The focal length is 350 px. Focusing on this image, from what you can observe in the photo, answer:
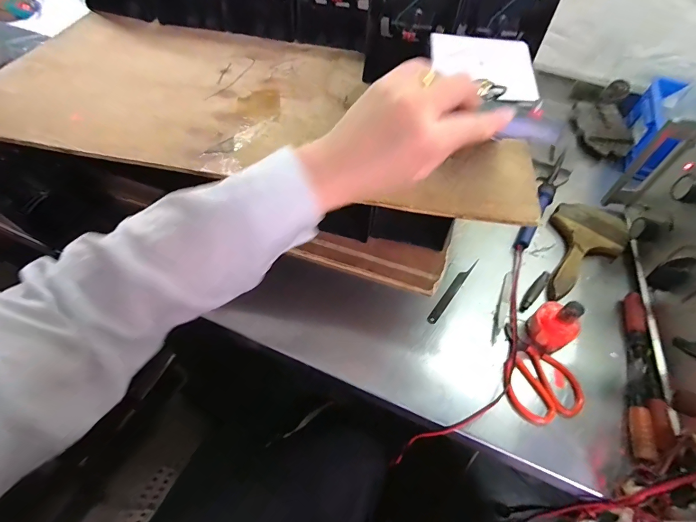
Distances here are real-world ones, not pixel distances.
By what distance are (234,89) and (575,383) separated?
20.43 inches

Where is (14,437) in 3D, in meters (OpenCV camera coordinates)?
(-0.193, 0.102, 0.205)

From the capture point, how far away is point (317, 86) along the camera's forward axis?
0.45 metres

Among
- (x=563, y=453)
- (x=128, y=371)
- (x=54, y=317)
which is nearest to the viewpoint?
(x=54, y=317)

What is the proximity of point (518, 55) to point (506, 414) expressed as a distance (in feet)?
1.84

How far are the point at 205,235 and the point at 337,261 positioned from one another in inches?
9.16

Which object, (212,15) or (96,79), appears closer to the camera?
(96,79)

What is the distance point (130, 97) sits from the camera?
0.39 m

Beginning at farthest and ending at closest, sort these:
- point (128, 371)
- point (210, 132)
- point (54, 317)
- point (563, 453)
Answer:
point (563, 453) → point (210, 132) → point (128, 371) → point (54, 317)

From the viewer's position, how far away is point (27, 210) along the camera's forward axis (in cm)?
43.8

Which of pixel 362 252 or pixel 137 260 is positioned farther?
pixel 362 252

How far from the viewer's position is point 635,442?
0.35 m

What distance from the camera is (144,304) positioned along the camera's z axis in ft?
0.87

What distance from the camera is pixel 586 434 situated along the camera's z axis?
0.55 meters

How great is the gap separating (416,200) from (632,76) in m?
0.67

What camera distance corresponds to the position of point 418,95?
22.8 cm

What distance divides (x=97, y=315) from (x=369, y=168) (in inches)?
8.52

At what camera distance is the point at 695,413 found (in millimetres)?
320

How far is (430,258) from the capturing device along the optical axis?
47.4 centimetres

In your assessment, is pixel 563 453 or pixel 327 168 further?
pixel 563 453

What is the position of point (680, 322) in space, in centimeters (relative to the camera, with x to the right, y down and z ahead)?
(37.1, 6.9, 39.5)

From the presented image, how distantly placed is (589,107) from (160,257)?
78.0 cm

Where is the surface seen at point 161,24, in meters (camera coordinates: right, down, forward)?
(-0.273, -0.346, 0.520)
